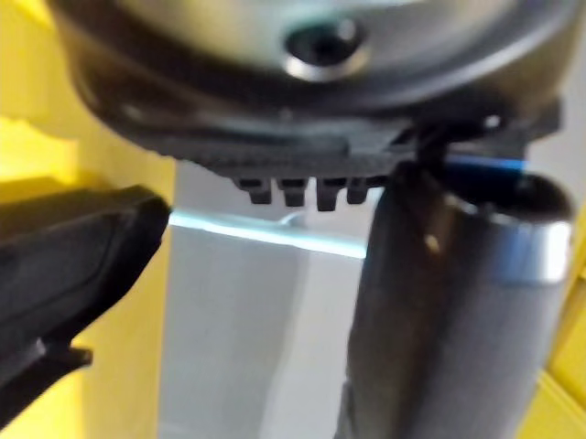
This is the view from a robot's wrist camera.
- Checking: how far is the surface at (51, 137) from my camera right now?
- 6.9 cm
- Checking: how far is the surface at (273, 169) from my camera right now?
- 7.0 cm
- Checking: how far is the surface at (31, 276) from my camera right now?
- 6.1 cm
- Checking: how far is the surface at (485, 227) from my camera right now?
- 4.1 cm
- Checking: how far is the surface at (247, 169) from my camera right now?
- 7.1 cm
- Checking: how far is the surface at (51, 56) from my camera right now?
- 7.2 cm
